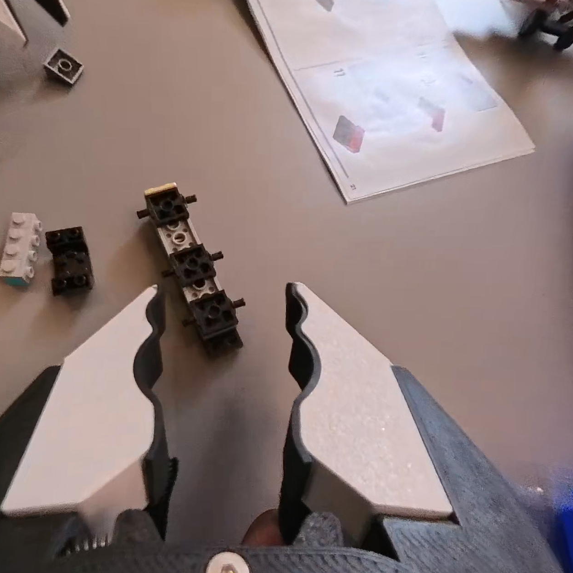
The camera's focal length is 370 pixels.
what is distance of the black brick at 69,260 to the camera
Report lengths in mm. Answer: 155 millimetres
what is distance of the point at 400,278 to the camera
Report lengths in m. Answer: 0.20 metres
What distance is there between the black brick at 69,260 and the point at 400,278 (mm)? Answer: 159 millimetres
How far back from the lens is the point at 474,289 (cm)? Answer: 20 centimetres
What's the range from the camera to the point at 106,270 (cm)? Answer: 16 centimetres
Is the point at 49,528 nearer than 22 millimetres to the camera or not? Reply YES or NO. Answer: NO
